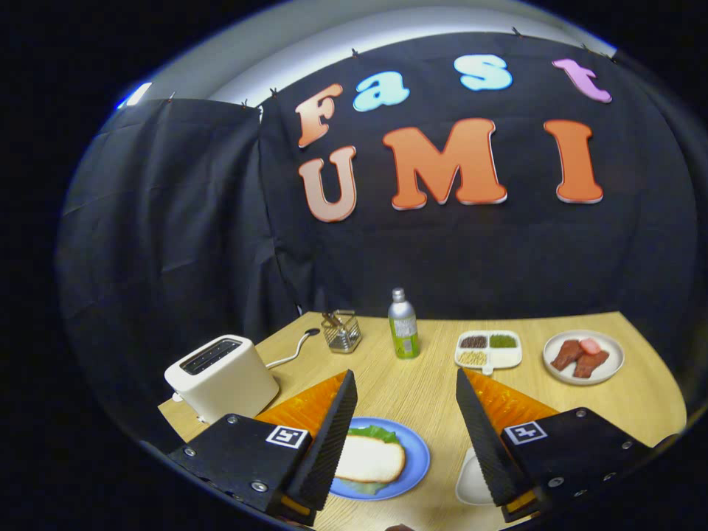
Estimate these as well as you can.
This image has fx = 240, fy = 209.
[INFO] the white toaster at (222, 376) depth from viewpoint (inches): 14
[INFO] the wooden table at (414, 391) depth from viewpoint (inches): 17
[INFO] the green bottle at (403, 324) depth from viewpoint (inches): 21
[INFO] pixel (518, 132) depth from viewpoint (inches): 19
